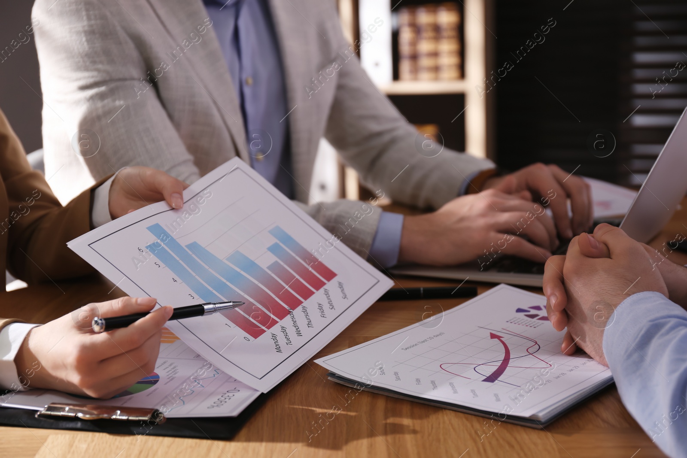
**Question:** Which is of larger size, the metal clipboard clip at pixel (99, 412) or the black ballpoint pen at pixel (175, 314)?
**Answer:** the black ballpoint pen

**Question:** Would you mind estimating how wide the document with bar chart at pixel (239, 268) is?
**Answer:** 17.7 cm

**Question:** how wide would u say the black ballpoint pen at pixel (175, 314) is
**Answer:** 0.9 cm

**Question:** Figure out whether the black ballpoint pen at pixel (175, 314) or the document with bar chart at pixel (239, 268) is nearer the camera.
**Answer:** the black ballpoint pen

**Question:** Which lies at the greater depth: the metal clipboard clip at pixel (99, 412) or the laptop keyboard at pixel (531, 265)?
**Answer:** the laptop keyboard

